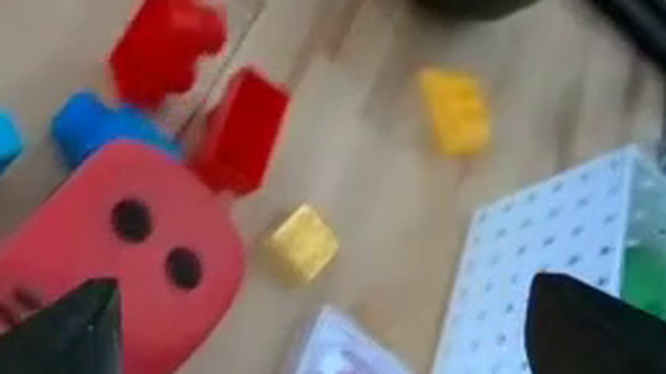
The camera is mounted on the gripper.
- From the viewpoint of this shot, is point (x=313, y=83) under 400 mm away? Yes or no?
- No.
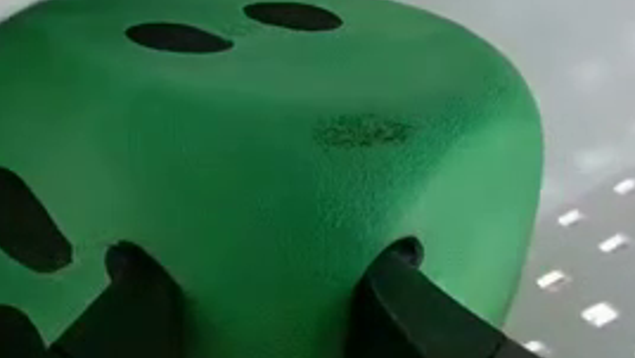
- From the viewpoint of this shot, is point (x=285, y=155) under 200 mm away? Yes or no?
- Yes.
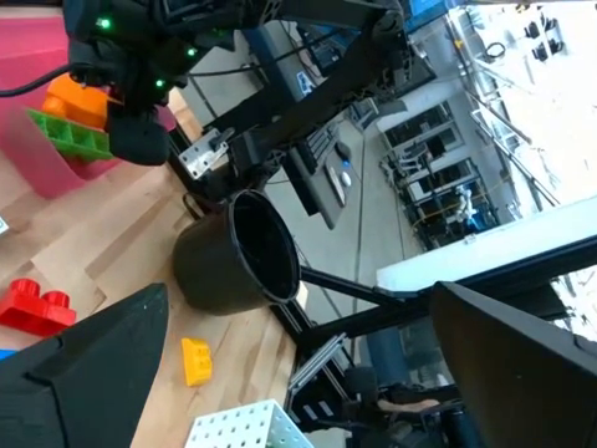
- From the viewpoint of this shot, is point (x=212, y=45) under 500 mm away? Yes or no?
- Yes.
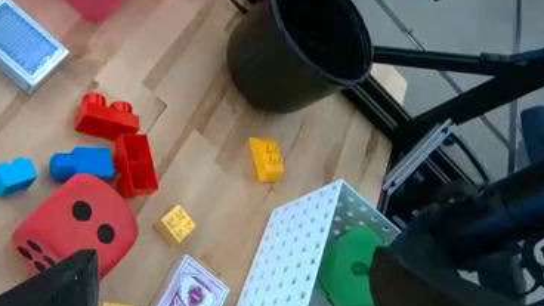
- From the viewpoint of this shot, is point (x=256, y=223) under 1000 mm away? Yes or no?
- Yes.
